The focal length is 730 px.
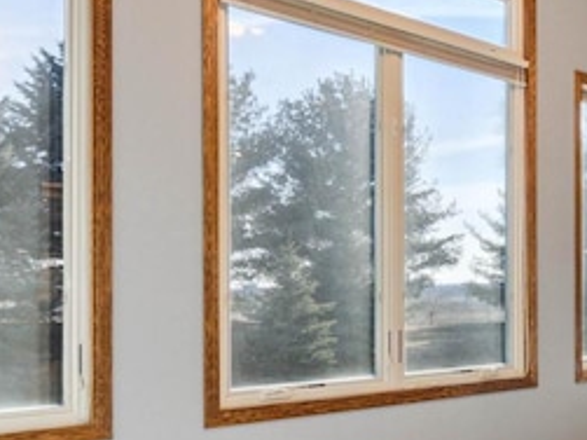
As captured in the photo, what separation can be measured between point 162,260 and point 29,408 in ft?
2.36

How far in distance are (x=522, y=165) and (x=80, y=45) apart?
2.37m

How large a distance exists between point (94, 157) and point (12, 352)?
0.77 m

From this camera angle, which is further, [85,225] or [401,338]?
[401,338]

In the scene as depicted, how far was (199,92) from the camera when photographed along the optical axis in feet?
10.7

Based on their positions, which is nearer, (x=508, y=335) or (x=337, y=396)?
(x=337, y=396)

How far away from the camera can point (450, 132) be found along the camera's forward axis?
4003 millimetres

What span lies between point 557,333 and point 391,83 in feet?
5.85

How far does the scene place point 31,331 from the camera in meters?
2.96

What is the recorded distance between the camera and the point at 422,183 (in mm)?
3869

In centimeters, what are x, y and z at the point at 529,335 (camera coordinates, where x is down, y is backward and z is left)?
(67, -405, -137)

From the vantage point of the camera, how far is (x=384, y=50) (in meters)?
3.80

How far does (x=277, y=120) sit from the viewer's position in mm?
3500

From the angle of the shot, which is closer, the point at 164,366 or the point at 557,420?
the point at 164,366

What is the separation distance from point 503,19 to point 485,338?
1894 millimetres

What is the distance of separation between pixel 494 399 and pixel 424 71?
184 centimetres

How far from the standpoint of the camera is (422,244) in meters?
3.84

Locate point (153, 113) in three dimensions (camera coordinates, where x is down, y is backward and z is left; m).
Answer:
(-0.41, -3.16, 0.52)

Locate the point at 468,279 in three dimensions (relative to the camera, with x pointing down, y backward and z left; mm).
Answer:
(330, -3990, -985)

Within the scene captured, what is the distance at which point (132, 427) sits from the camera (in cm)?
300

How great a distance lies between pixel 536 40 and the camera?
4295 mm
